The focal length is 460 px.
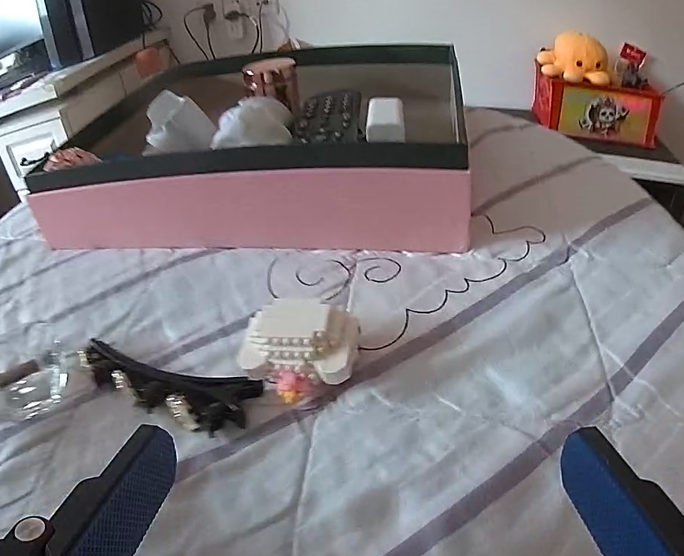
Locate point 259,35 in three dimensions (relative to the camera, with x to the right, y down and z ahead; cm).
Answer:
(-24.7, -71.1, 120.9)

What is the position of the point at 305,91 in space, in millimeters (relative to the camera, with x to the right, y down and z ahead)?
(-36, -177, 412)

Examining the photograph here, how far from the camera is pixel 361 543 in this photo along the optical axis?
0.12m

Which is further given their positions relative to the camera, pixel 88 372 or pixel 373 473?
pixel 88 372

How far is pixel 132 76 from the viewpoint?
3.566ft

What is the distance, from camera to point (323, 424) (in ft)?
0.52

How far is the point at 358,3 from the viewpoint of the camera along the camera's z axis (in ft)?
3.67

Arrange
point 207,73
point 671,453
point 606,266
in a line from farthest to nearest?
1. point 207,73
2. point 606,266
3. point 671,453

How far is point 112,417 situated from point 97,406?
0.039 ft

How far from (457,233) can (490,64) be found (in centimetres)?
116.2

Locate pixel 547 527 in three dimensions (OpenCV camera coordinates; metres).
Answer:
(0.062, 0.076, 0.116)

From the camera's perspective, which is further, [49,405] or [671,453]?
[49,405]

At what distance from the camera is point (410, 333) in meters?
0.19

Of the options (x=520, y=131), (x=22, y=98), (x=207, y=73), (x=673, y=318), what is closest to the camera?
(x=673, y=318)

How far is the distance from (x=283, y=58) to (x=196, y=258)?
21.6cm

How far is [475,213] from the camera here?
251mm

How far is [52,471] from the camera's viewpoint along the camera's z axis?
14.8cm

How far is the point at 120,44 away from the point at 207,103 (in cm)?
94.3

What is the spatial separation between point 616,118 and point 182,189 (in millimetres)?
1137

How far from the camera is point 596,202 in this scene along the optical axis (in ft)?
0.81

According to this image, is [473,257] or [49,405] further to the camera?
[473,257]

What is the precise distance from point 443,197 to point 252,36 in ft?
4.08

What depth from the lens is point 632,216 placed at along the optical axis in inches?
9.24
